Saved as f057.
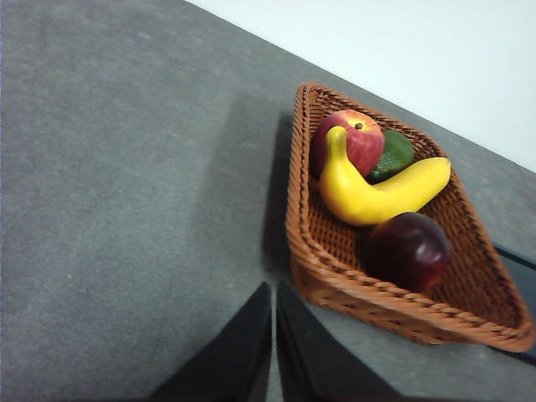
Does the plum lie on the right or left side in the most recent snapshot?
Right
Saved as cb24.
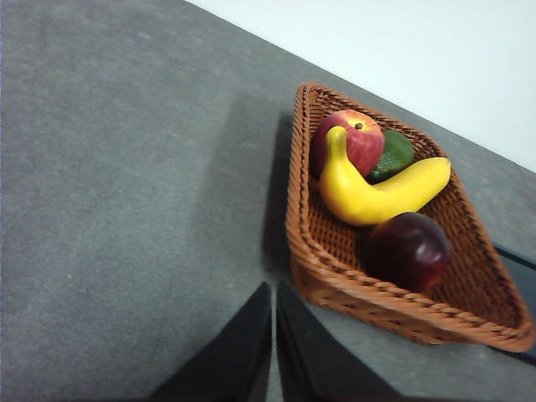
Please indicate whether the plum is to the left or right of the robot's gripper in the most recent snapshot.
Right
